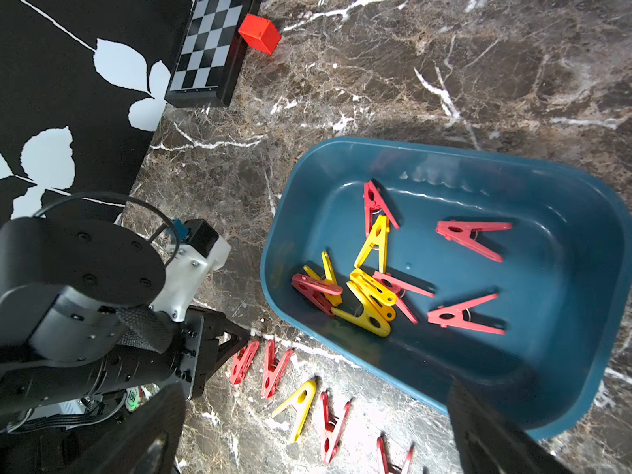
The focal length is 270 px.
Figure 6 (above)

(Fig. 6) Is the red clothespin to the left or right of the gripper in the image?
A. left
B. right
B
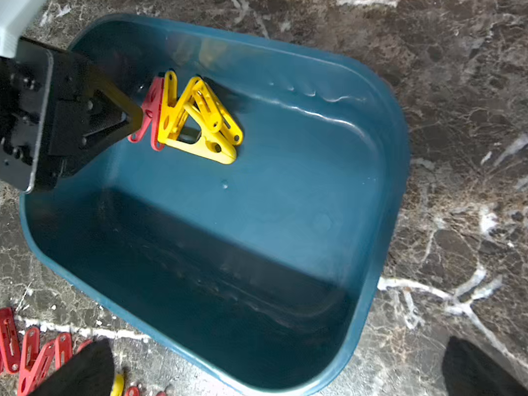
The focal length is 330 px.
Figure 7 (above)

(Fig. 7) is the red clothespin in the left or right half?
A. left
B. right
A
